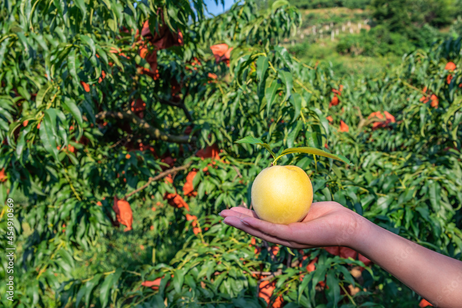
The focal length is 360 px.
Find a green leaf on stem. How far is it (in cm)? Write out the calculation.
Pixel: (313, 152)
Edges: (282, 151), (349, 160)
Apparent size = √((349 − 282)² + (160 − 151)²) = 68 px
Real size ≈ 8.6 cm
Depth = focal length × real size ÷ apparent size = 360 × 8.6 ÷ 68 = 45.5 cm
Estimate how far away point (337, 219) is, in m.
0.486
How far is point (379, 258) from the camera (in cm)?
46.5
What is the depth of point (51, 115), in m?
0.715
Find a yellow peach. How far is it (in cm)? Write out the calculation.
Pixel: (282, 194)
Edges: (252, 202), (312, 186)
Apparent size = √((312 − 252)² + (202 − 186)²) = 62 px
Real size ≈ 8.9 cm
Depth = focal length × real size ÷ apparent size = 360 × 8.9 ÷ 62 = 51.7 cm
